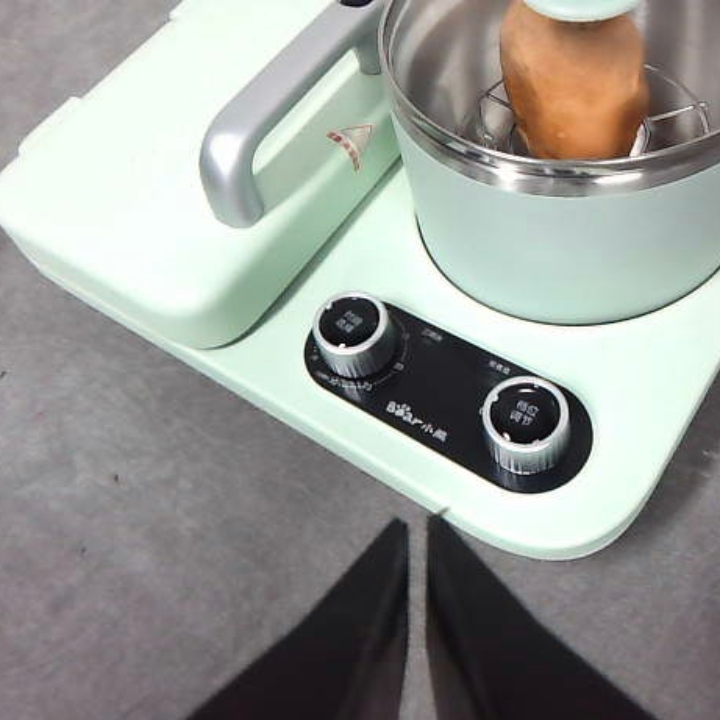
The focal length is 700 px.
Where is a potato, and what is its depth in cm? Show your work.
Pixel: (573, 92)
Opposite edges: (503, 80), (645, 80)
Size in the image = 645 - 503 = 142 px
Real size ≈ 5.6 cm
Depth = focal length × real size / size in the image = 700 × 5.6 / 142 = 27.6 cm
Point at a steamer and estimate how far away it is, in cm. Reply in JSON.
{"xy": [589, 219], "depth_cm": 24.5}
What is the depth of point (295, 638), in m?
0.083
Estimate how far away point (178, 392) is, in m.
0.386
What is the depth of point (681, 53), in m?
0.298
